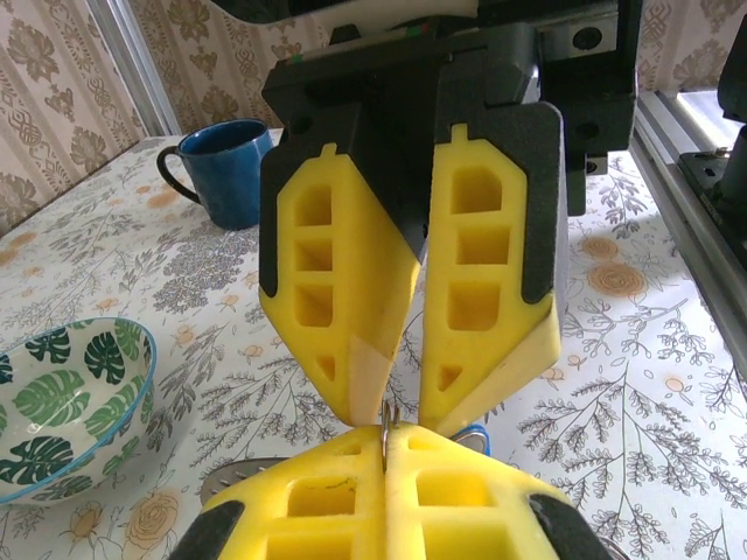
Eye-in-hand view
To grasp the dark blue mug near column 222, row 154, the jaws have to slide left.
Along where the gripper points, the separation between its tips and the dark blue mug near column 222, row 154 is 348 mm.
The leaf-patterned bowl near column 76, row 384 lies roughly 287 mm from the fingertips.
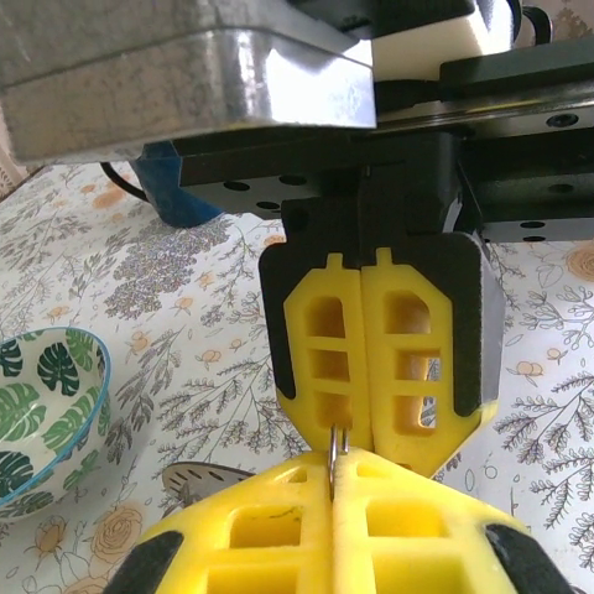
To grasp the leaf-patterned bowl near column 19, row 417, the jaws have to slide left.
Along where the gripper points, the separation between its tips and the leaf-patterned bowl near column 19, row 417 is 167 mm.
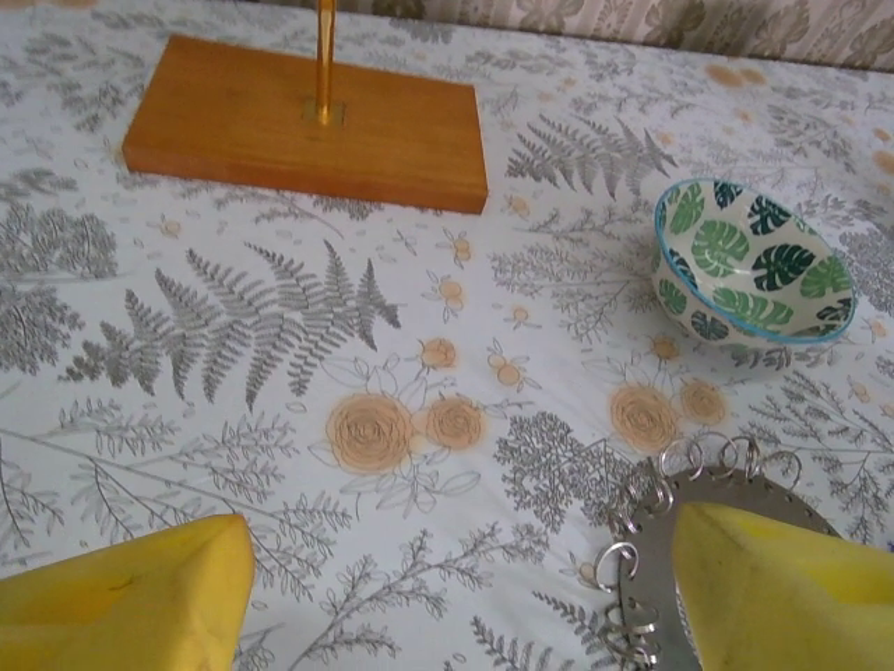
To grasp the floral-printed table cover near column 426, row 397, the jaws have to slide left.
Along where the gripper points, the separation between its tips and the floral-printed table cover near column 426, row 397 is 163 mm.
